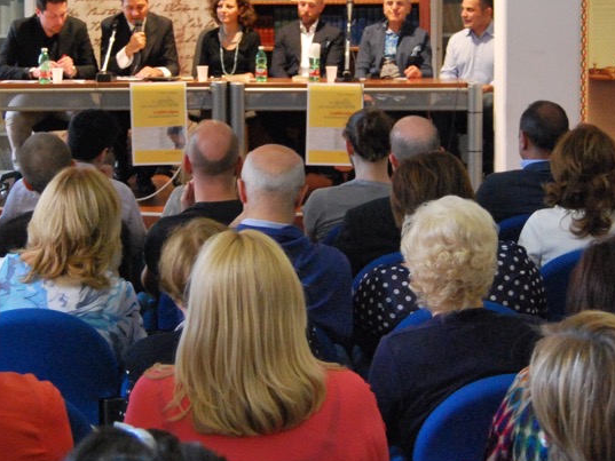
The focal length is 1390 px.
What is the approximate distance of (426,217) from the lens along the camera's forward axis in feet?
10.2

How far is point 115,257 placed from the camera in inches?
143

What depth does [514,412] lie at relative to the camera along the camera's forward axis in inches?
95.6

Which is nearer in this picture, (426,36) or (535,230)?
(535,230)

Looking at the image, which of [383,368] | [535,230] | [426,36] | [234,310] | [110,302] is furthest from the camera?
[426,36]

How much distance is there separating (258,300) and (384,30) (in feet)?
23.4

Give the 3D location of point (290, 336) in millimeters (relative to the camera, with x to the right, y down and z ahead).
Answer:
(-30, 184, 2412)

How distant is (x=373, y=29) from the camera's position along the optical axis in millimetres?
9357

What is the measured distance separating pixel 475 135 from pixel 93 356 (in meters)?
5.04

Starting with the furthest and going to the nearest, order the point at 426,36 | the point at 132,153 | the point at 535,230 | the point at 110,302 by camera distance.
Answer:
the point at 426,36 → the point at 132,153 → the point at 535,230 → the point at 110,302

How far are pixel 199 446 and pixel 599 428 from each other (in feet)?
2.57

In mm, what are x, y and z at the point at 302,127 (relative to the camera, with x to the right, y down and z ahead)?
(-30, -658, 8860)

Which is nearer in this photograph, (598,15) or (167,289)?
(167,289)

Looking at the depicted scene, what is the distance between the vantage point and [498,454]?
244 cm

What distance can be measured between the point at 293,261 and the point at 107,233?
0.50 meters

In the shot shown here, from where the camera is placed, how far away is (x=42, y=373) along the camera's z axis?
331 cm

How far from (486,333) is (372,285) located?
2.71ft

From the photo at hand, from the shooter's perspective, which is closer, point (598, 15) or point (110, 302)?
point (110, 302)

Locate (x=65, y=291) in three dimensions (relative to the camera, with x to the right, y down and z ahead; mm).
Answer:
(-613, 154, 3518)

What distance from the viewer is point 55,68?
816 centimetres

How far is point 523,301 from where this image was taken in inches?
145

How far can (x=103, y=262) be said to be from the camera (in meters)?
3.58

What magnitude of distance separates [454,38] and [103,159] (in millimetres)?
4458
